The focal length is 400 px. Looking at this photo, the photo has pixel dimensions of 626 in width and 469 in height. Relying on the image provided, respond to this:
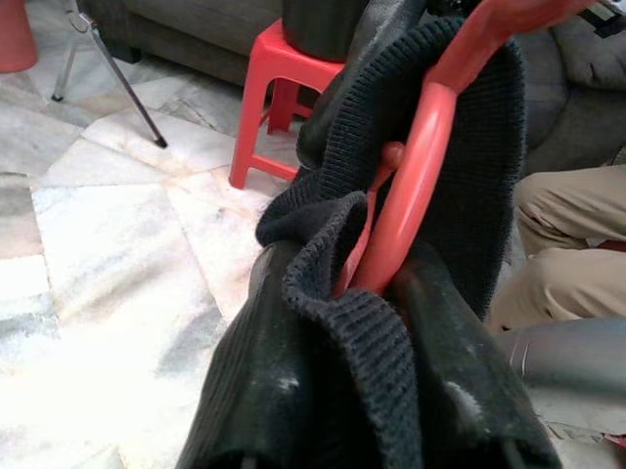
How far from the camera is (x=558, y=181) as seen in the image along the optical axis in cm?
82.1

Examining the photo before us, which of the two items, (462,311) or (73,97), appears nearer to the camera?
(462,311)

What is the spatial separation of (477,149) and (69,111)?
4.786 ft

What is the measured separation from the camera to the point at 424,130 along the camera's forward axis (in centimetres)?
7.8

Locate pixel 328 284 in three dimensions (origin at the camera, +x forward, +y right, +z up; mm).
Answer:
(69, 2, -9)

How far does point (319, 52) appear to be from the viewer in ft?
2.930

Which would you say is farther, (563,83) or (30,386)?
(563,83)

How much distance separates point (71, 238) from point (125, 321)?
0.275m

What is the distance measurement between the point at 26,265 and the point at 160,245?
0.291 meters

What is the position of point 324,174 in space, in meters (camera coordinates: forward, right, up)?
(0.101, 0.002, 0.016)

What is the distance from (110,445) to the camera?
72.0cm

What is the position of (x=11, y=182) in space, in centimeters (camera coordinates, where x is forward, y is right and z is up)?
(103.4, -80.4, 14.1)

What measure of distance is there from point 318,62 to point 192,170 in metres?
0.499

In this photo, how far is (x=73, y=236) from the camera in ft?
3.161

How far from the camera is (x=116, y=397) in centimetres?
76.9

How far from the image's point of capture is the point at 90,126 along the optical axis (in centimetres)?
121.4

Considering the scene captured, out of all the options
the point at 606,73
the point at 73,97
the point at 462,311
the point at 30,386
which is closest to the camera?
the point at 462,311

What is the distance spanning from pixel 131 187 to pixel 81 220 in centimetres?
15.8

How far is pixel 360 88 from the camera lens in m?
0.090

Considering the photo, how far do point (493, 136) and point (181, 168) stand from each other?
1179 mm

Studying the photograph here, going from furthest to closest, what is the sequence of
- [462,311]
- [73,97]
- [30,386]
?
[73,97] > [30,386] > [462,311]

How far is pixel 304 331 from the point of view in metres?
0.059

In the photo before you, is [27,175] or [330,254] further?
[27,175]
